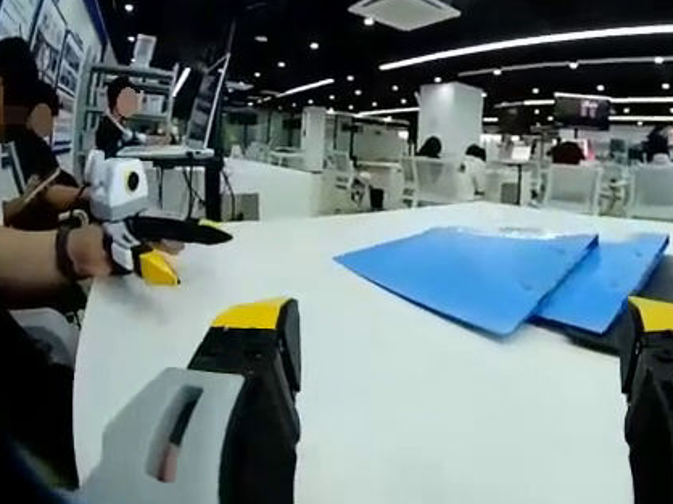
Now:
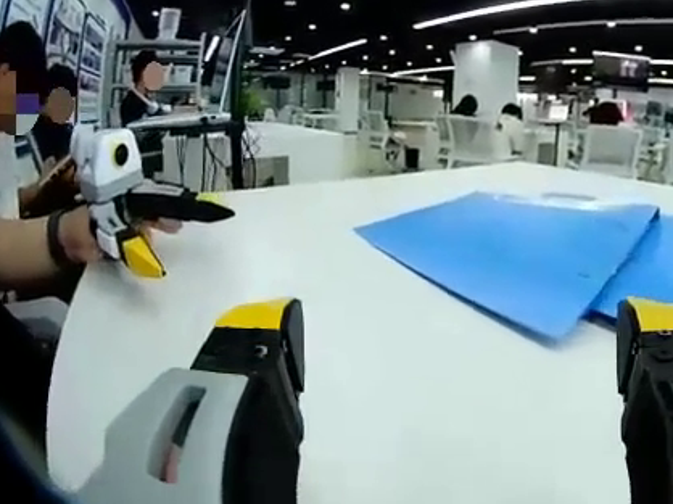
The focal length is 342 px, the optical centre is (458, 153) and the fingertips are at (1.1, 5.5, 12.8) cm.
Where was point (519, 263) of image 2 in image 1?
[476, 281]
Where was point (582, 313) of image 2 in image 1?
[527, 318]
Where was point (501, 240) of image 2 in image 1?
[463, 265]
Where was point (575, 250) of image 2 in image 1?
[521, 270]
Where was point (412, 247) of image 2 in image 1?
[388, 272]
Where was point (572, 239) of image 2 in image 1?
[520, 262]
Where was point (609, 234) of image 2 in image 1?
[550, 257]
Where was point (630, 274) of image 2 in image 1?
[568, 287]
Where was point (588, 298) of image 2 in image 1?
[531, 306]
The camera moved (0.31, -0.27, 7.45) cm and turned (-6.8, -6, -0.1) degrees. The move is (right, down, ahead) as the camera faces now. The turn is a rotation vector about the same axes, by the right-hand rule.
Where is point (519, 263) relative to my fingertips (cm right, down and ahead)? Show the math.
Same point in image 1: (476, 281)
Lens distortion: too large to triangulate
Estimated depth ≈ 32.2 cm
Right of the camera ≈ 6.0 cm
Down from the camera ≈ 10.8 cm
Offset = (right, down, depth) - fingertips = (6.0, 10.8, 32.2) - (1.1, 5.5, 12.8) = (4.9, 5.3, 19.4) cm
Is that point where the fingertips would close? no
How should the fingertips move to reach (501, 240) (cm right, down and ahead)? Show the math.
Same point in image 1: (463, 265)
Lens distortion: too large to triangulate
Estimated depth ≈ 37.4 cm
Right of the camera ≈ 4.8 cm
Down from the camera ≈ 9.8 cm
Offset = (right, down, depth) - fingertips = (4.8, 9.8, 37.4) - (1.1, 5.5, 12.8) = (3.7, 4.3, 24.6) cm
Is that point where the fingertips would close? no
